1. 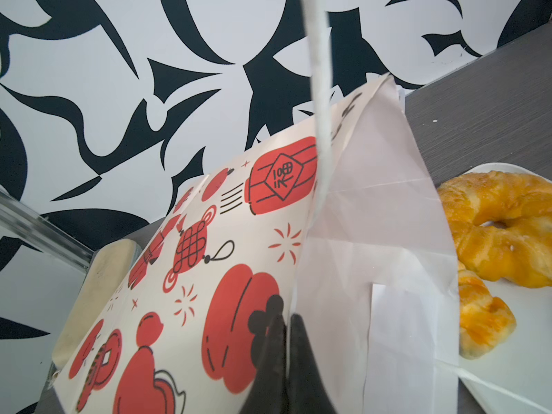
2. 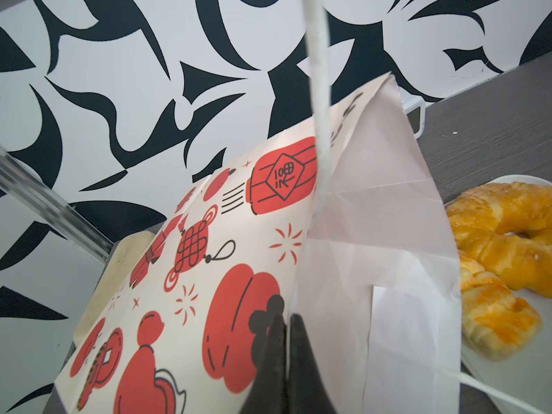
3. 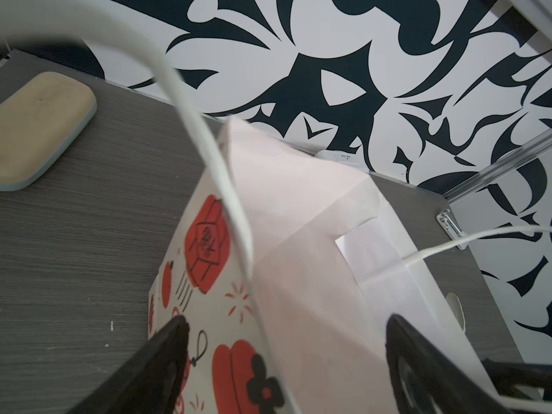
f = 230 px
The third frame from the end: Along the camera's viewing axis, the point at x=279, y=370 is 7 centimetres out.
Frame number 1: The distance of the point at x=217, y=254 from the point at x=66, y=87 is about 41 centimetres.
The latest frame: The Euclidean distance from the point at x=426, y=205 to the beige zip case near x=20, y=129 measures 88 centimetres.
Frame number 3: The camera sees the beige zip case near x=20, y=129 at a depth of 29 centimetres.
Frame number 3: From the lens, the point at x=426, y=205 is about 70 centimetres away.
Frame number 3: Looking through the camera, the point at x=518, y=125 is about 58 centimetres away.
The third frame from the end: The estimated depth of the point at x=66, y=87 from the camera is 36 centimetres.
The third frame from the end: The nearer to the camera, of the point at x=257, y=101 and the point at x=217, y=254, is the point at x=217, y=254.
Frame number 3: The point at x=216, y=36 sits 41 centimetres from the camera.
